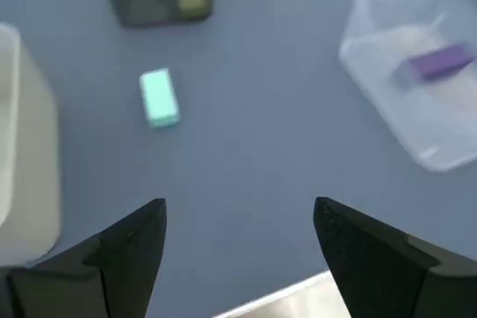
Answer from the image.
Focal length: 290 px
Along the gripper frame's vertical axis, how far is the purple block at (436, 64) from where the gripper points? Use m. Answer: It's 0.045 metres up.
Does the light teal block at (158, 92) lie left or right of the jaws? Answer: Easy: left.
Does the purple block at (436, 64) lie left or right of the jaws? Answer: Easy: right.
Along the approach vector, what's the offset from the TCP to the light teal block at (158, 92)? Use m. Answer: Estimated 0.200 metres.
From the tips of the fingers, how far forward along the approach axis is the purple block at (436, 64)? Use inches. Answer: Around 8.5 inches to go.
